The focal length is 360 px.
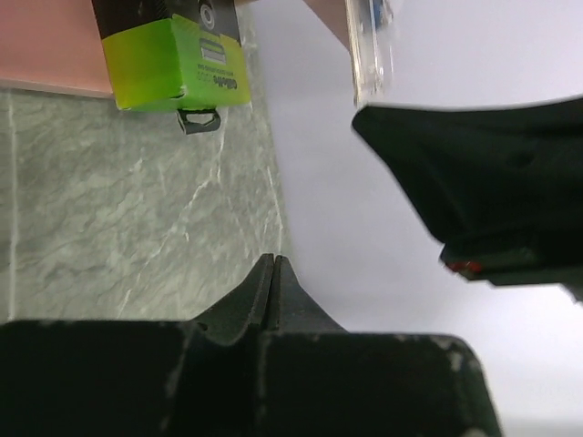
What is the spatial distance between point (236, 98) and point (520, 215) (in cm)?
21.9

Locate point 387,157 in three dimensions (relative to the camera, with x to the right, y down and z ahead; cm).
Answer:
(4.9, -3.2, 17.9)

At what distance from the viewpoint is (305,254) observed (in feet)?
2.159

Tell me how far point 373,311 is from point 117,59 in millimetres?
579

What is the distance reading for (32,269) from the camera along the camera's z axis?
0.206 meters

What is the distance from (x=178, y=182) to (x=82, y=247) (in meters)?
0.117

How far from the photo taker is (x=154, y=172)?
1.005ft

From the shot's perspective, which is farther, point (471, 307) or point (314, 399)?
point (471, 307)

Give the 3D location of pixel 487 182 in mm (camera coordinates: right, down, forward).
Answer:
(84, -16, 151)

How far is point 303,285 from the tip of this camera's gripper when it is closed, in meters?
0.544

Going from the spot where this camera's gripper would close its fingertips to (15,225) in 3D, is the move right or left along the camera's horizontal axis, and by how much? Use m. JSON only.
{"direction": "left", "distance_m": 0.149}

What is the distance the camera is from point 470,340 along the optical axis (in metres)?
0.625

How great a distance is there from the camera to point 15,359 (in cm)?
3.2

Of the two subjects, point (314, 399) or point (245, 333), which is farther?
point (245, 333)

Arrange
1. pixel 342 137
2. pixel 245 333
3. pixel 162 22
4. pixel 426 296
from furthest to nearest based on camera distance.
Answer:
1. pixel 426 296
2. pixel 342 137
3. pixel 162 22
4. pixel 245 333

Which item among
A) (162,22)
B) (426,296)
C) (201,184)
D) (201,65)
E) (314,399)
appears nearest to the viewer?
(314,399)

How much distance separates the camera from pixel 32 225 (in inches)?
8.16

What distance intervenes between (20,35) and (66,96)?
5.4 cm

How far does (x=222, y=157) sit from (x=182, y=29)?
0.199 metres

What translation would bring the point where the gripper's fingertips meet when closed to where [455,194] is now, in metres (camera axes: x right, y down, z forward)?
(0.082, -0.030, 0.014)

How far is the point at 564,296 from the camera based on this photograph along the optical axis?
556 mm

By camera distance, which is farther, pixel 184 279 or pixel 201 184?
pixel 201 184

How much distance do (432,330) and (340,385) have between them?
68.4cm

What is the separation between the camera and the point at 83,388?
0.099 feet

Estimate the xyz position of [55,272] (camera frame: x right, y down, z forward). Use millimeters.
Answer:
(-145, 32, 218)

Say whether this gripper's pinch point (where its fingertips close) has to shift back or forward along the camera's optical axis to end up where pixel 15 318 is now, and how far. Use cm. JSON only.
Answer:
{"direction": "forward", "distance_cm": 4.6}

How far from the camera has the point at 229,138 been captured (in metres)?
0.431
